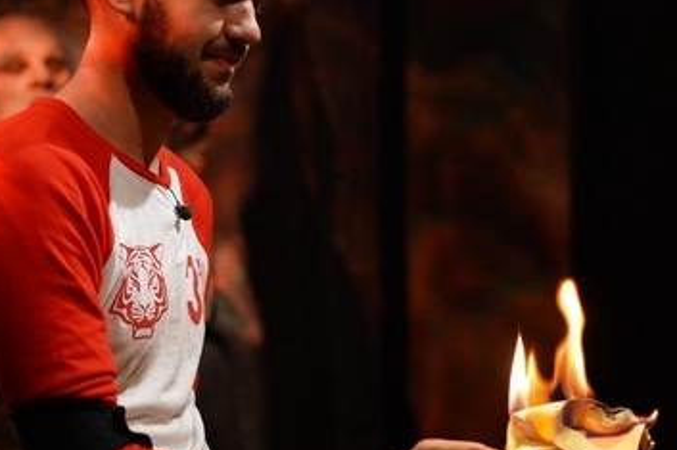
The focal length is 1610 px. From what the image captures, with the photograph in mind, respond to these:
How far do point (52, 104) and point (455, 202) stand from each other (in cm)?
227

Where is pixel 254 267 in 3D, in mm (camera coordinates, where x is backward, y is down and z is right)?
(-3941, 103, -205)

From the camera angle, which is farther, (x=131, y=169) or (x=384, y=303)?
(x=384, y=303)

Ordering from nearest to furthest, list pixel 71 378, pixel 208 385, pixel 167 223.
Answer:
pixel 71 378, pixel 167 223, pixel 208 385

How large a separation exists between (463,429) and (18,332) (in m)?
2.48

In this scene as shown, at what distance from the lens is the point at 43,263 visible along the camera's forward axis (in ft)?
5.42

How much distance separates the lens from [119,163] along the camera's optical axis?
6.07 feet

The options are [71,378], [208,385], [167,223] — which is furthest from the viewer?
[208,385]

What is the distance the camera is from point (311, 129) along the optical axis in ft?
13.0

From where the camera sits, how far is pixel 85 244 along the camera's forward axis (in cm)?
172

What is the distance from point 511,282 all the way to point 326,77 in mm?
679

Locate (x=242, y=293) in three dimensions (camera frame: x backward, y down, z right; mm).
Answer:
(-3883, 165, -230)

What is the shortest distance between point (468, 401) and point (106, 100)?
228 centimetres

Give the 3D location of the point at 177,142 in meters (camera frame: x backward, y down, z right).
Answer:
(-3.92, -0.20, -0.39)

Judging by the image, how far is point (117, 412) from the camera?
65.9 inches

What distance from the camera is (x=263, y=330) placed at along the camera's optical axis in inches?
153

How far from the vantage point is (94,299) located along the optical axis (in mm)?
1692

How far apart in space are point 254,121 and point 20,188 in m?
2.23

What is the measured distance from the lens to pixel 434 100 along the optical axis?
4061mm

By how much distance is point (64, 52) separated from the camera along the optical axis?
3862 mm

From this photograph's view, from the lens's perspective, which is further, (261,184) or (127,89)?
(261,184)

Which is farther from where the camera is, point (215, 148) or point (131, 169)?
point (215, 148)

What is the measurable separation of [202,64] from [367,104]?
2.17 m
